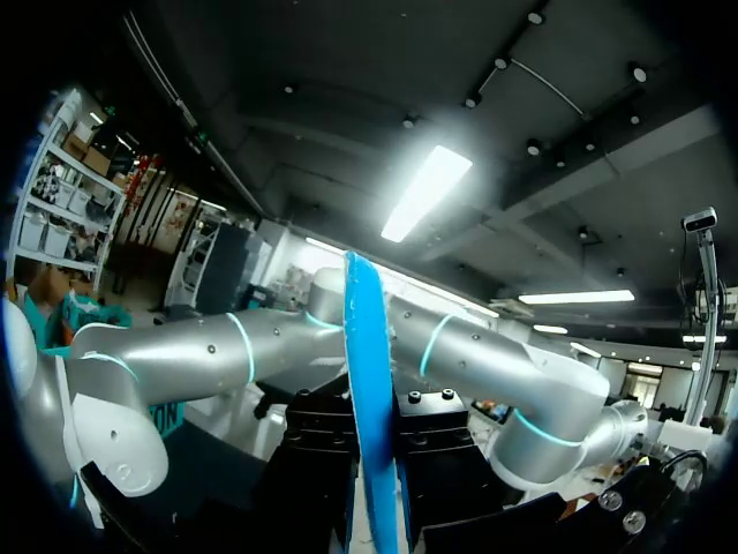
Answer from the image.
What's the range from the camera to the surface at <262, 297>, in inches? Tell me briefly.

Along the camera's viewing axis, the surface at <262, 297> is 70.8 in out.

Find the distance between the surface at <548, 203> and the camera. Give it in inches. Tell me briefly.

The surface at <548, 203> sits 65.5 in from the camera.

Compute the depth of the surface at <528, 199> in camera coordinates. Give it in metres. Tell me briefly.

The estimated depth of the surface at <528, 199> from the camera is 1.769 m.

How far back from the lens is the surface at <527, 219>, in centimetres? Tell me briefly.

The surface at <527, 219> appears at a camera distance of 229.0 cm.

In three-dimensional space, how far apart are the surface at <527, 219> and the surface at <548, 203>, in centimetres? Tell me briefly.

Between the surface at <527, 219> and the surface at <548, 203>, the distance is 65.5 cm.

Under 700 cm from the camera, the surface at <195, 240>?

yes

